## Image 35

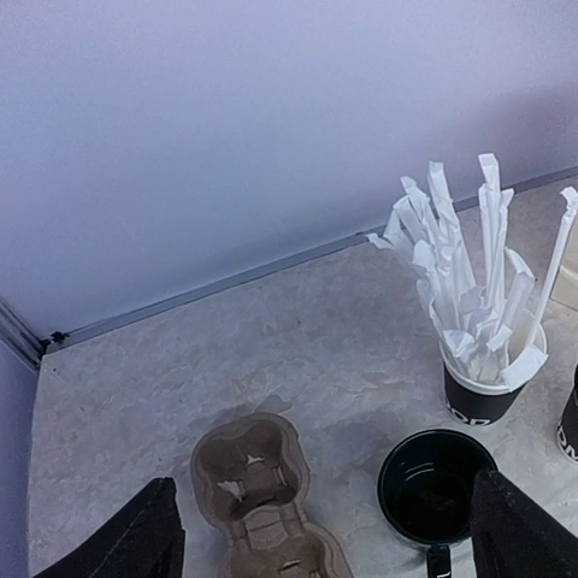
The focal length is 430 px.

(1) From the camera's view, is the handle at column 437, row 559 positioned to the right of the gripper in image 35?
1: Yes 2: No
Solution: 1
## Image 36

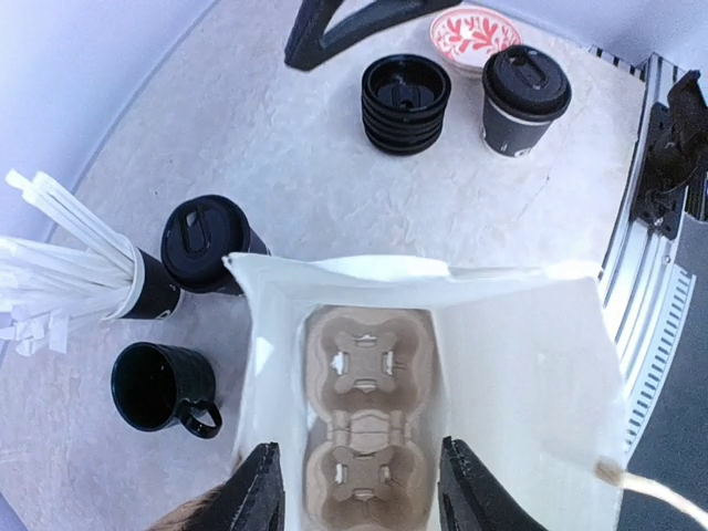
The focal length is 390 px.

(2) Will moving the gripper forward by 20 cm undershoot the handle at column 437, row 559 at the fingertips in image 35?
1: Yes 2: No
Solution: 2
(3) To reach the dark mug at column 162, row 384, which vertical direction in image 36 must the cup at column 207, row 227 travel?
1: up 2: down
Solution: 2
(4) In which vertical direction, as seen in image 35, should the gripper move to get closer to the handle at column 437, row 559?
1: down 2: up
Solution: 1
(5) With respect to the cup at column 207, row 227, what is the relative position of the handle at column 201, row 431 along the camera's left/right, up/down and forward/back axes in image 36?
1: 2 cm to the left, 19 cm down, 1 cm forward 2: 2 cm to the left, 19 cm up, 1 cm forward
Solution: 1
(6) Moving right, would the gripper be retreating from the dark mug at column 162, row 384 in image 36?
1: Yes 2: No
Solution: 1
